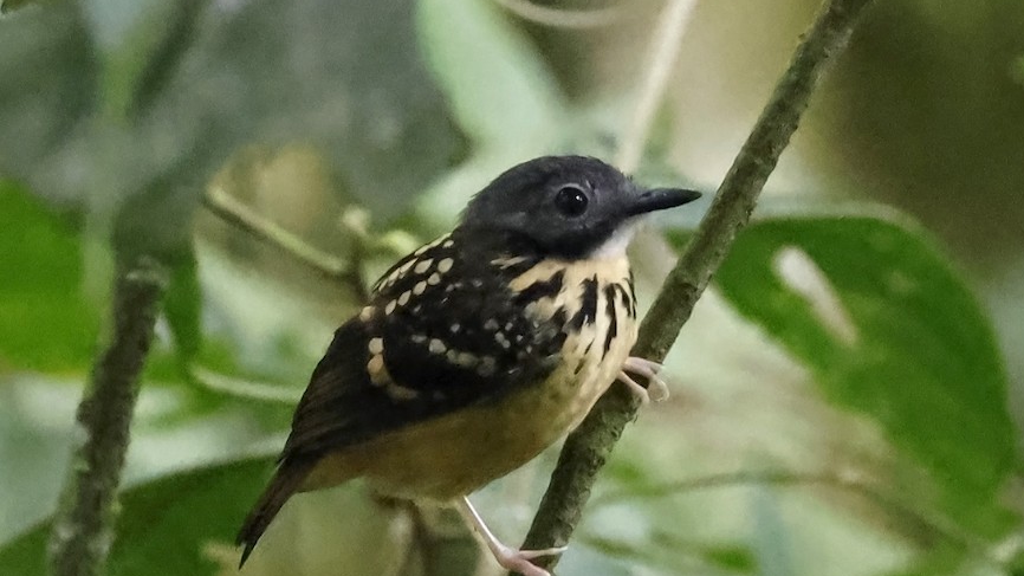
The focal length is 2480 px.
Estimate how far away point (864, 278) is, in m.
0.41
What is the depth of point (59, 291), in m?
0.40
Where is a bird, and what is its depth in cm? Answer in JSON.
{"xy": [480, 351], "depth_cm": 41.4}
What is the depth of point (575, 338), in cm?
41.0
